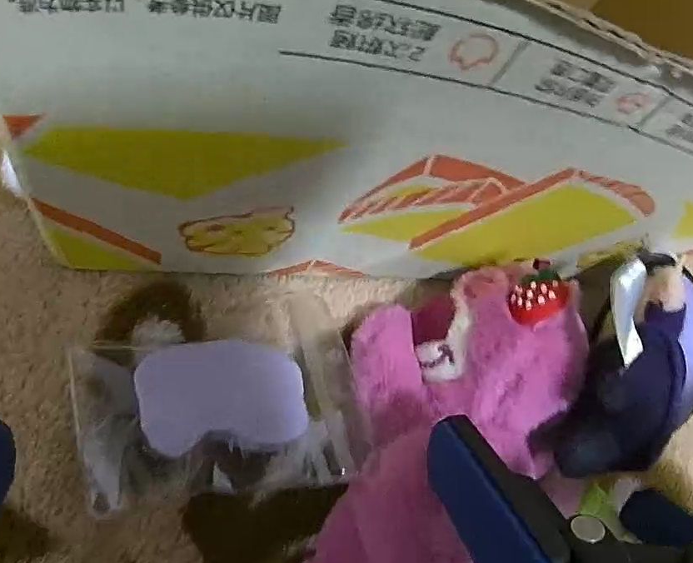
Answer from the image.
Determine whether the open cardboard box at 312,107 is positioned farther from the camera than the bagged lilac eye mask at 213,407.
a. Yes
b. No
b
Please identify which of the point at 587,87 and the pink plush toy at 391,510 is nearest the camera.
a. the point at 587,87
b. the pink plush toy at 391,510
a
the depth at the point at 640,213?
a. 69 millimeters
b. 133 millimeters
b
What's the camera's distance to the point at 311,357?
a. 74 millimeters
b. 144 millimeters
b
